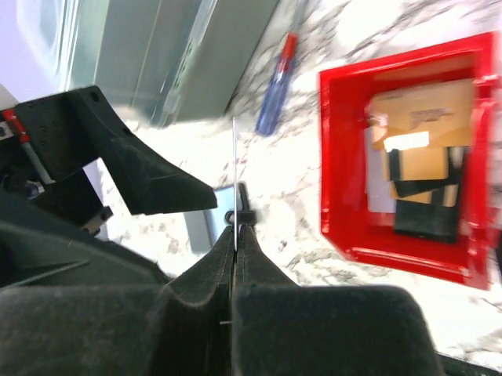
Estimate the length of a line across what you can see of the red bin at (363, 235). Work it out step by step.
Actual size ≈ 17.6 cm
Opposite edges: (408, 51), (410, 271)
Size in pixels = √((410 - 408)² + (271 - 51)²) = 220 px
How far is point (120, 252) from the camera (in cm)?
14.5
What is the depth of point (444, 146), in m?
0.262
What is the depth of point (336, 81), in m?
0.250
